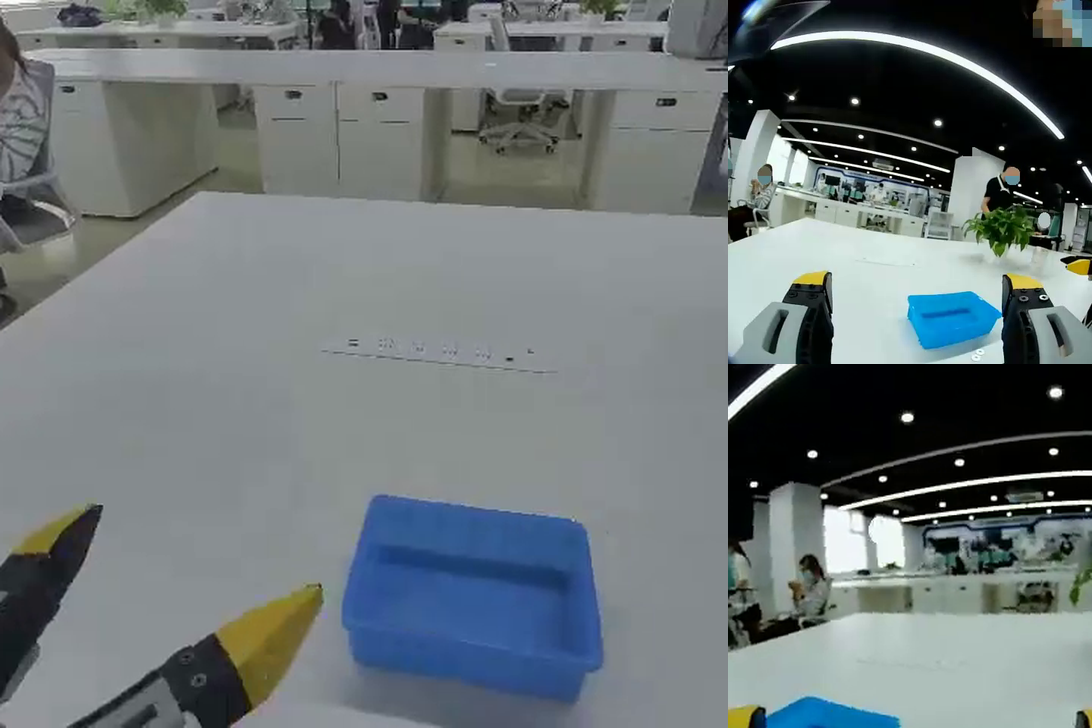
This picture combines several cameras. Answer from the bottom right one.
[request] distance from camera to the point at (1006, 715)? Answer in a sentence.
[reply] The point at (1006, 715) appears at a camera distance of 29.3 cm.
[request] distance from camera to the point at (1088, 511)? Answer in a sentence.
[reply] The point at (1088, 511) appears at a camera distance of 427.1 cm.
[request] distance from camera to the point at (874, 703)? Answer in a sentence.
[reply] The point at (874, 703) appears at a camera distance of 32.2 cm.
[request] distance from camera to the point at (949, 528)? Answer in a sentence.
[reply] The point at (949, 528) appears at a camera distance of 425.9 cm.
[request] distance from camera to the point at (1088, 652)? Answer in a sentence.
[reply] The point at (1088, 652) appears at a camera distance of 46.4 cm.
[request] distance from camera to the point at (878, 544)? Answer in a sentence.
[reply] The point at (878, 544) appears at a camera distance of 405.9 cm.
